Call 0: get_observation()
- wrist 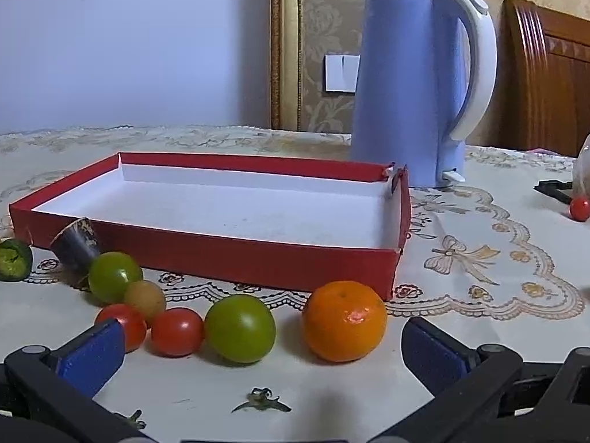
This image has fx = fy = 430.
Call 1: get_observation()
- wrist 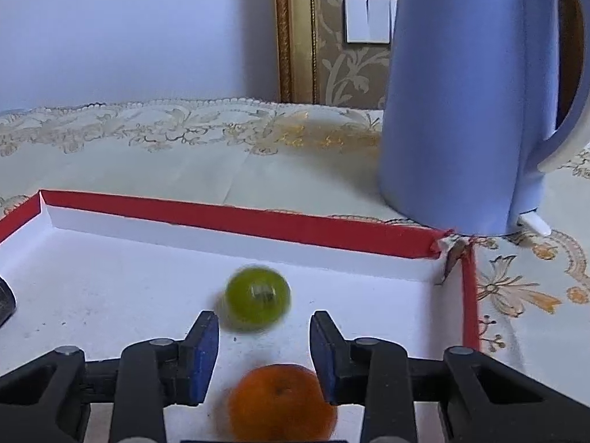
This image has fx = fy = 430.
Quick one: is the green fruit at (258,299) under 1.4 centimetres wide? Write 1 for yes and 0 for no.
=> 0
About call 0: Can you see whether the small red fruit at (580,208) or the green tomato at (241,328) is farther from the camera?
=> The small red fruit
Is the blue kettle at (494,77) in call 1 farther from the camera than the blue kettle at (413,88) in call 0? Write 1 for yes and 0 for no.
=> 0
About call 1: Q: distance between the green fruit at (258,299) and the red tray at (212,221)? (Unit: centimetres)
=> Approximately 8.8 centimetres
